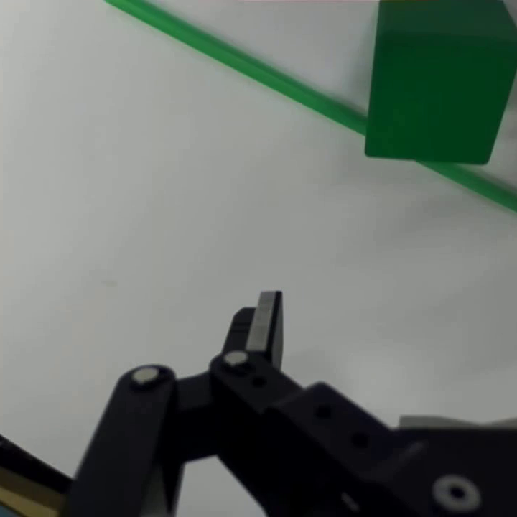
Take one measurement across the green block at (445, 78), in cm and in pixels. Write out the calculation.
Actual size ≈ 4.8 cm
Opposite edges: (372, 72), (511, 85)
Apparent size = √((511 - 372)² + (85 - 72)²) = 140 px
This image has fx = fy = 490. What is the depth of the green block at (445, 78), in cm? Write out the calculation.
Depth = focal length × actual size / apparent size = 490 × 4.8 / 140 = 16.8 cm
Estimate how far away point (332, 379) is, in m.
0.391
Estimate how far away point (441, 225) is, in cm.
27.5
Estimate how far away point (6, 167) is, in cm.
28.4
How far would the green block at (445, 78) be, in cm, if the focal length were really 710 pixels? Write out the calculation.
Depth = focal length × actual size / apparent size = 710 × 4.8 / 140 = 24.3 cm
